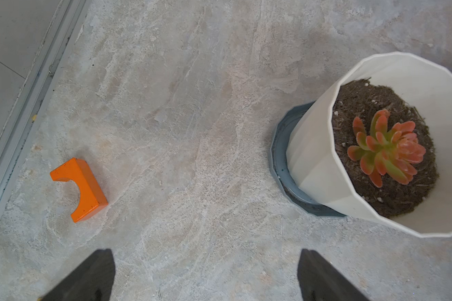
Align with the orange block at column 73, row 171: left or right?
left
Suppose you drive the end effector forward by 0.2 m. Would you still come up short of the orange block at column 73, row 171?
No
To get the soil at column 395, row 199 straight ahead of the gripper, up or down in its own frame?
down
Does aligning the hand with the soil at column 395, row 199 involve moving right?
Yes
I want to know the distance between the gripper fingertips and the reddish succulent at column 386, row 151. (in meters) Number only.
0.196
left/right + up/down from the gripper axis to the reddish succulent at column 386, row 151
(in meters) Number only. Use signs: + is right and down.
[0.160, 0.022]
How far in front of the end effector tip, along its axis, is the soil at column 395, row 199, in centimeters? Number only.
9.7
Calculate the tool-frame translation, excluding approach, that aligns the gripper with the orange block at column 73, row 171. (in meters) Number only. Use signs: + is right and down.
[-0.147, 0.066]
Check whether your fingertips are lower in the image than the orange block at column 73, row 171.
Yes
